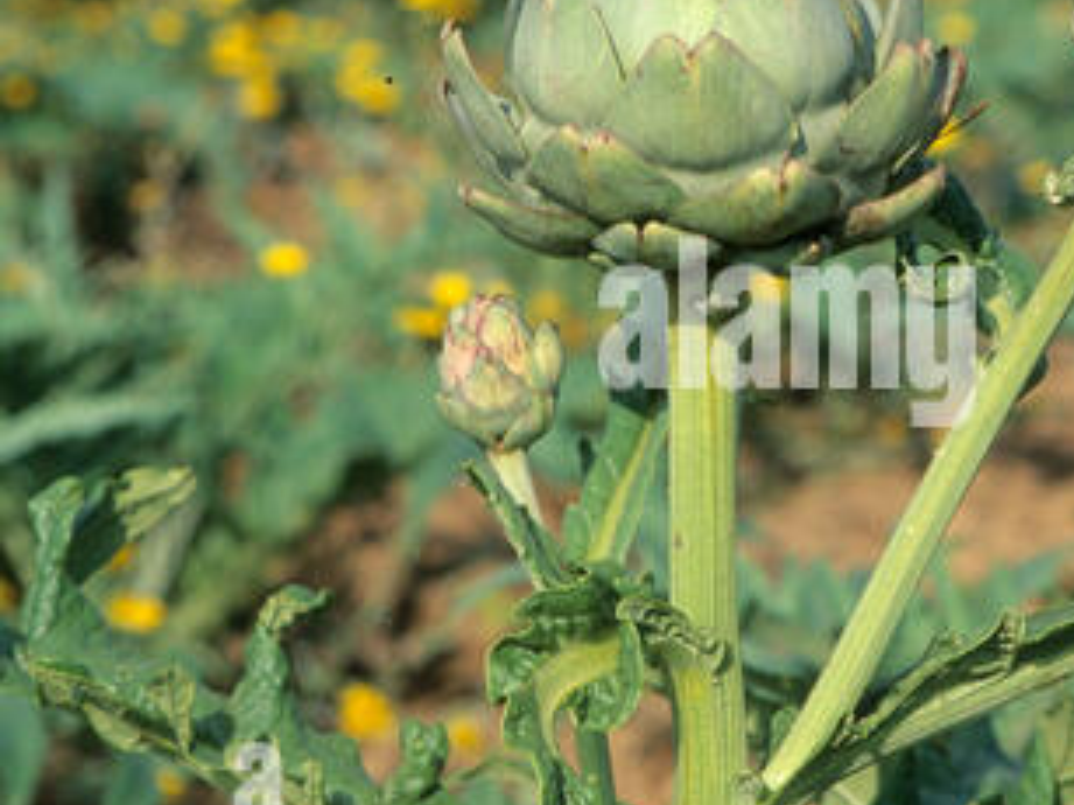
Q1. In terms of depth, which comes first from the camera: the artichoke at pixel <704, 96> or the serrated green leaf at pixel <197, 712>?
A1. I'd say the artichoke.

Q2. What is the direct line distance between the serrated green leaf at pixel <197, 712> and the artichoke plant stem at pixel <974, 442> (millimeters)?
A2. roughly 189 millimeters

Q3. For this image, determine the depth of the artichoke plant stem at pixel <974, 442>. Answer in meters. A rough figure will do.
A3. The artichoke plant stem at pixel <974, 442> sits about 0.64 meters away.

